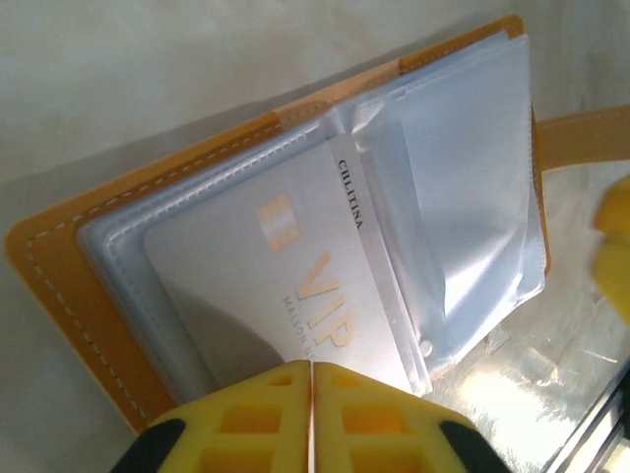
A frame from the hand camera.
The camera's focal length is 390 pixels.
**Could you estimate how far the spot at column 270, row 395 is from the camera?
A. 15 centimetres
B. 7 centimetres**
B

**How far from the camera would you say the spot at column 145, row 194 is?
A. 14 centimetres
B. 4 centimetres
C. 24 centimetres
D. 8 centimetres**
D

**Work out how far the spot at column 231, row 104 is from the camera's viewpoint.
A. 4 centimetres
B. 9 centimetres
C. 2 centimetres**
B

**depth of the spot at column 243, row 431
A. 30 centimetres
B. 7 centimetres
C. 12 centimetres
D. 19 centimetres**
B

